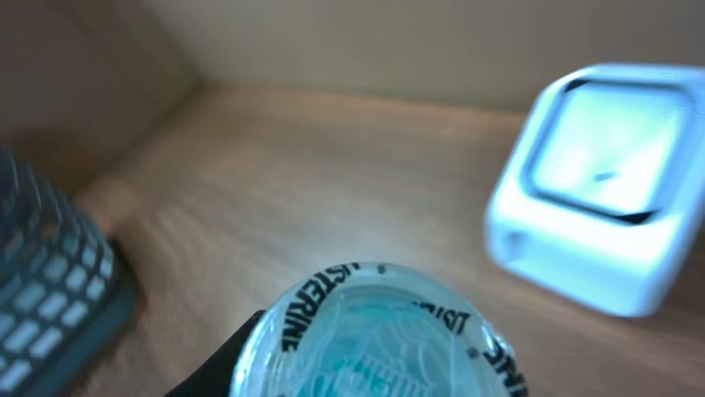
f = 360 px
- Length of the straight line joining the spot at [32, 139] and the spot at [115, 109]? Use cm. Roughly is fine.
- 14 cm
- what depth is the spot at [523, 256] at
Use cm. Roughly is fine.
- 23 cm
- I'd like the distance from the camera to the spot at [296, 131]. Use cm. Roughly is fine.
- 50 cm
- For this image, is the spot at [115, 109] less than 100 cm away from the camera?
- yes
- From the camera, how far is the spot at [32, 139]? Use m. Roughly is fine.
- 0.64 m
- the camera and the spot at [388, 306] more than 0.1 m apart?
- no
